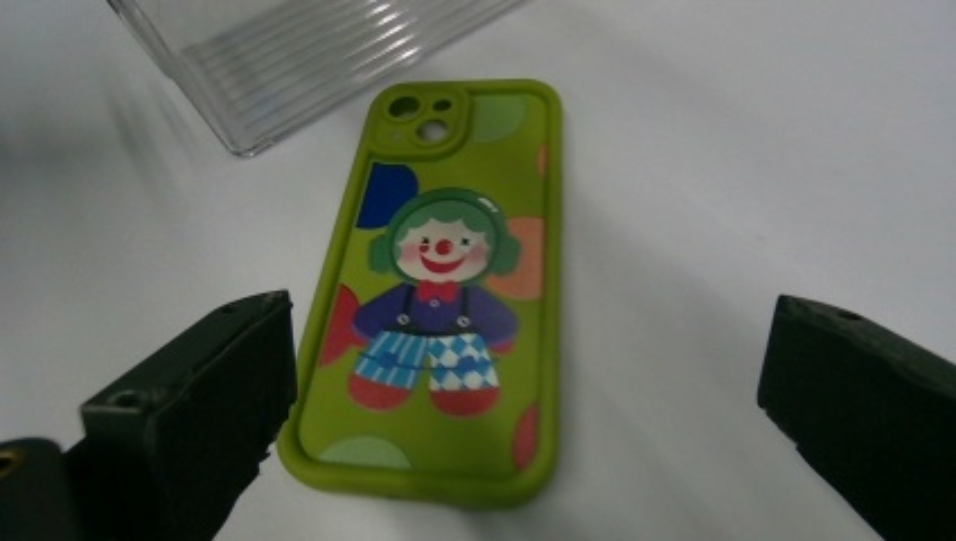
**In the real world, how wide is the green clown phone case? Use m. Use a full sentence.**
From the image, the width of the green clown phone case is estimated at 0.074 m.

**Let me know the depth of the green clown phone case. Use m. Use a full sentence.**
The camera sees the green clown phone case at a depth of 0.130 m.

